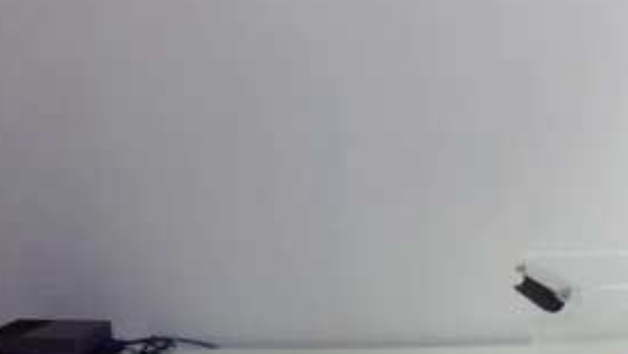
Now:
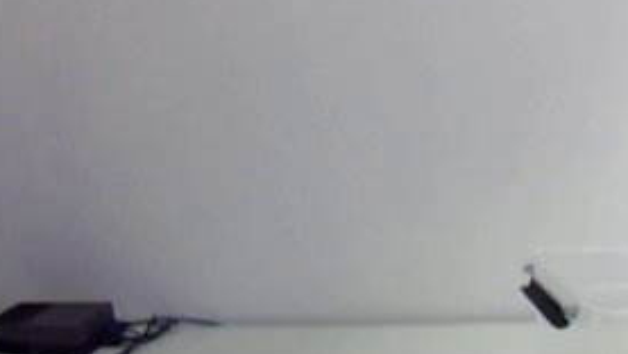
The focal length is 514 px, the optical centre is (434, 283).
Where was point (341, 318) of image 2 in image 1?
[338, 340]
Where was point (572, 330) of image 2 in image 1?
[565, 315]
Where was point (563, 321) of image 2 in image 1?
[556, 304]
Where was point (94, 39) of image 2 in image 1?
[103, 62]
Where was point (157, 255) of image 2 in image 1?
[157, 275]
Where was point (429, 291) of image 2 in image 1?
[425, 312]
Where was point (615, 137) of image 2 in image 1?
[605, 157]
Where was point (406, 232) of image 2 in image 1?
[403, 253]
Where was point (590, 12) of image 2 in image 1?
[577, 38]
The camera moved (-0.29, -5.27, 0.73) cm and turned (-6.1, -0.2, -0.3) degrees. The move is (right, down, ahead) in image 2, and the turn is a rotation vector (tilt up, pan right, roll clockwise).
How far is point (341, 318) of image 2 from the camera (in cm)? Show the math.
Match in image 1: (338, 340)
Lens distortion: small
With the camera's turn undone = (338, 340) rotated by (6.1, 0.2, 0.3) degrees = (340, 285)
Shift in y = 285 - 318 = -33 px
Pixels from centre = 285 - 283 = 2 px
Depth = (focal length · move down - pixels from centre · move ahead) / shift = (514 · (-5.27) - 2 · 0.73) / (-33) = (-2708.78 - 1.46) / (-33) = -2710.24 / (-33) = 82.1 cm
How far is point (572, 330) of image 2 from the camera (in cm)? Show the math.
Match in image 1: (565, 315)
Lens distortion: small
With the camera's turn undone = (565, 315) rotated by (6.1, 0.2, 0.3) degrees = (567, 261)
Shift in y = 261 - 330 = -69 px
Pixels from centre = 261 - 283 = -22 px
Depth = (focal length · move down - pixels from centre · move ahead) / shift = (514 · (-5.27) - (-22) · 0.73) / (-69) = (-2708.78 - (-16.06)) / (-69) = -2692.72 / (-69) = 39.0 cm
